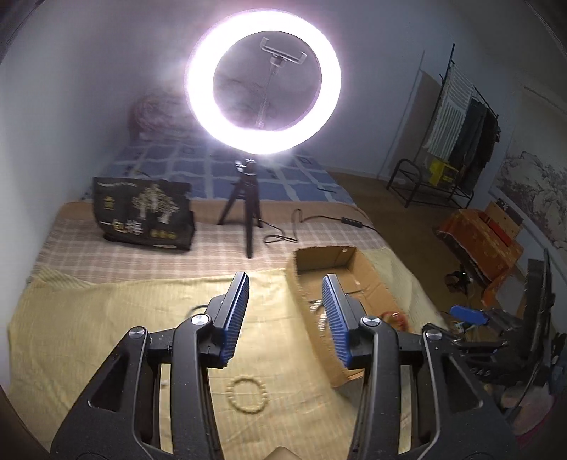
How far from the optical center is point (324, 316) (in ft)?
1.202

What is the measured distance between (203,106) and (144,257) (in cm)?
31.1

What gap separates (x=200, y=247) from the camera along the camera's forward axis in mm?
449

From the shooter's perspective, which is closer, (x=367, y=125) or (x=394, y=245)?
(x=394, y=245)

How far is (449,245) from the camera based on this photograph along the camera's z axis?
4.569ft

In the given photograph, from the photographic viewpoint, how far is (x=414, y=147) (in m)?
2.039

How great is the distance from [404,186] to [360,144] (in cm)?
77.1

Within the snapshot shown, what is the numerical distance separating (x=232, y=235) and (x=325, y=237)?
243 millimetres

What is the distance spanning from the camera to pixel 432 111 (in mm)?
1784

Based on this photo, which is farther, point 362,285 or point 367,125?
point 367,125

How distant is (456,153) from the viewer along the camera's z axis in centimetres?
172.6

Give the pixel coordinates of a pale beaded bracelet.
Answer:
[248, 395]

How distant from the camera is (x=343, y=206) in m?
0.753

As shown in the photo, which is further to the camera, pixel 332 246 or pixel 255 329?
pixel 332 246

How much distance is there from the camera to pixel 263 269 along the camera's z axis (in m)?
0.443

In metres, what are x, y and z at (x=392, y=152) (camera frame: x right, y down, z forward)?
(1.145, -0.747, 2.029)

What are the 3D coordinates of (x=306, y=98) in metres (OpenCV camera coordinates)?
(0.040, -0.217, 0.337)

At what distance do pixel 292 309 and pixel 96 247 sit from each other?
0.442 metres
